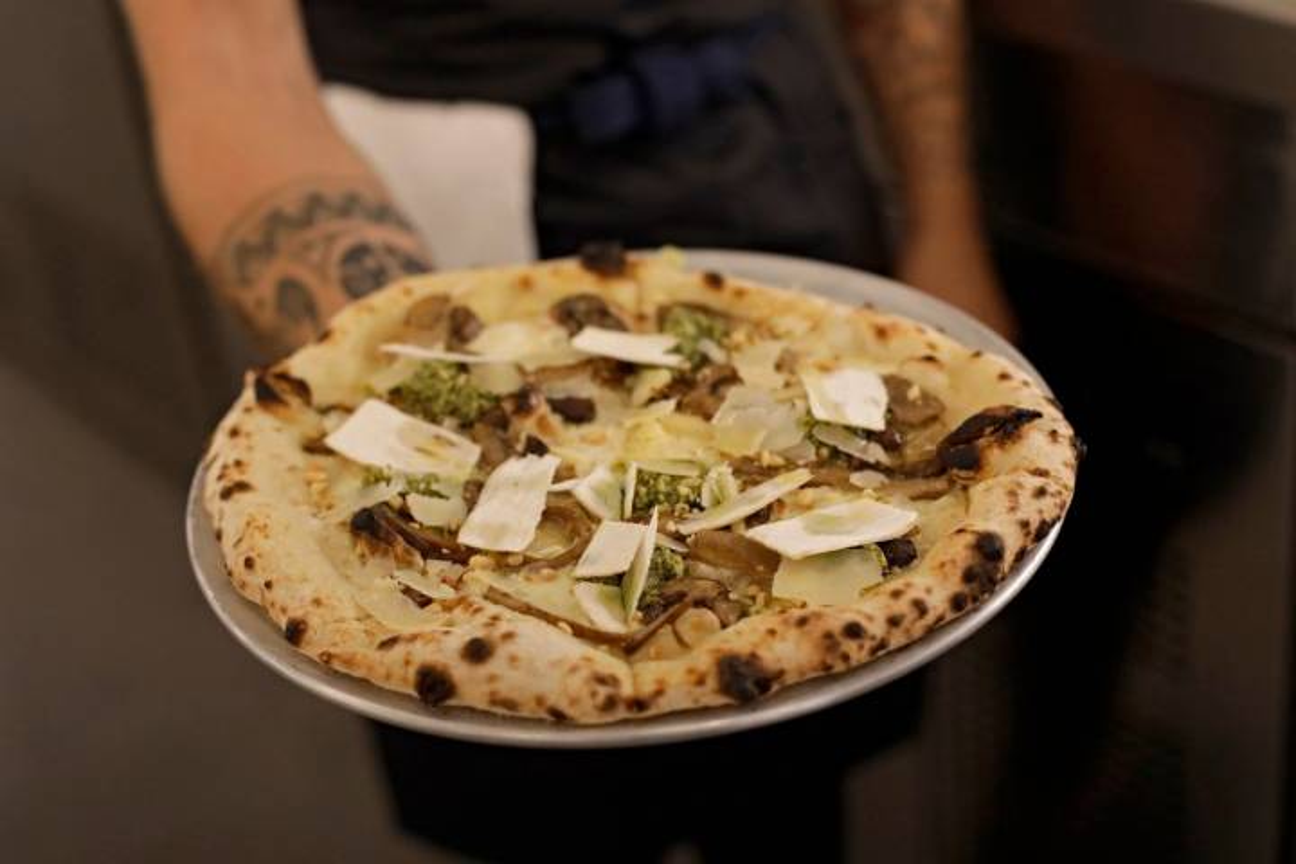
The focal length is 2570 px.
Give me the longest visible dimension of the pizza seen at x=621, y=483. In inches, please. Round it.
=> ~13 inches
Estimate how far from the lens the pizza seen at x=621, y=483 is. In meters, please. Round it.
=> ~0.96 meters
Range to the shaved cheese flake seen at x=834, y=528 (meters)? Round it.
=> ~0.92 meters
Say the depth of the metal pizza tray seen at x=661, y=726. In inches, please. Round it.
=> ~33 inches
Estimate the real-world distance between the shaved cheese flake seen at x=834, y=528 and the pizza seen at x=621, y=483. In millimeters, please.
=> ~91 millimeters
